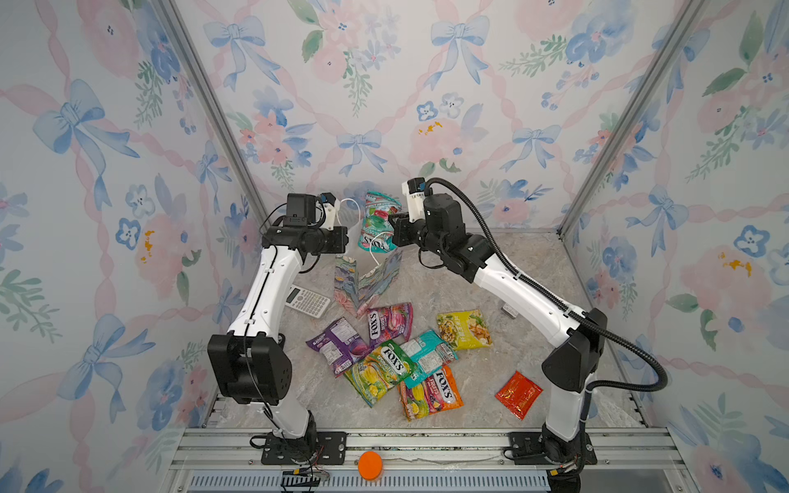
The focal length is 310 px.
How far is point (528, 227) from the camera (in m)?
1.269
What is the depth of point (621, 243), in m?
0.952
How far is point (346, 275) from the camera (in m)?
0.861
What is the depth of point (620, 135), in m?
0.924
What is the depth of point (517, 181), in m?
1.101
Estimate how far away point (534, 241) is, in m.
1.199
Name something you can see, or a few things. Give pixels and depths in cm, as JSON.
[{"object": "yellow chips bag", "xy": [466, 329], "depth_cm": 94.1}, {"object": "white calculator", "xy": [302, 300], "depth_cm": 100.8}, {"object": "purple snack packet", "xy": [340, 344], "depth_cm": 89.1}, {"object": "magenta Fox's candy bag", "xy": [391, 322], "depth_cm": 92.7}]
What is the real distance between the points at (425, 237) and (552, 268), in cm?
70.2
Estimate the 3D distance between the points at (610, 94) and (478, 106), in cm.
36.4
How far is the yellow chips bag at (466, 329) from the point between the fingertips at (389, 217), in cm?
43.1
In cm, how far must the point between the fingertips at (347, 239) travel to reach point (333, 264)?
7.8
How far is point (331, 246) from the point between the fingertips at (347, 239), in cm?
11.4
